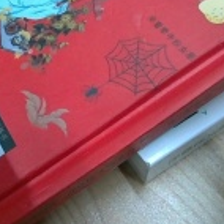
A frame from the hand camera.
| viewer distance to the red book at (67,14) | 4.0 in |
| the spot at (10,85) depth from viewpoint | 3.7 in |
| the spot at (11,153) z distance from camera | 3.4 in |
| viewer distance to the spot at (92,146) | 3.4 in |
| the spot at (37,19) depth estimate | 4.0 in |
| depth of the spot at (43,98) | 3.6 in |
